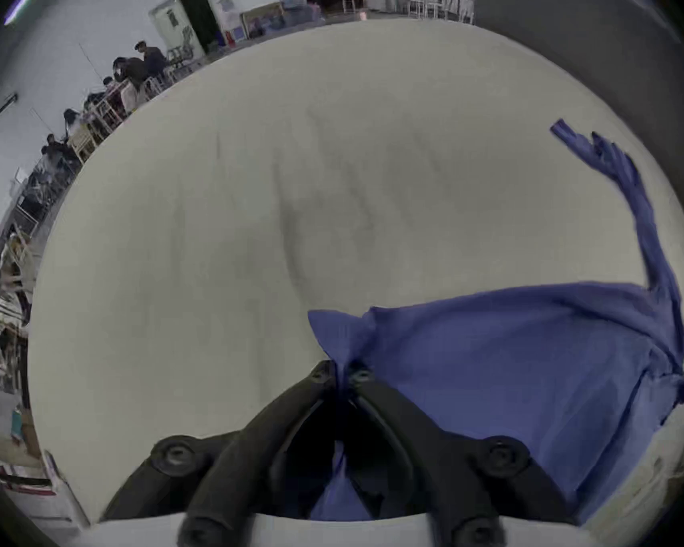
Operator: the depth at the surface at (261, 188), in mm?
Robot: 188 mm
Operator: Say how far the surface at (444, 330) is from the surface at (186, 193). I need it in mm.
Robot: 286 mm
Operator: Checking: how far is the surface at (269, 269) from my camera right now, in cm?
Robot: 17.2 cm
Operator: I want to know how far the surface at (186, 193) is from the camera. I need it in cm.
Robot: 20.3 cm
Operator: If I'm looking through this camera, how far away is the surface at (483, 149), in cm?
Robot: 17.7 cm
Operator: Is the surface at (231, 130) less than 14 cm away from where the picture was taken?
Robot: nope
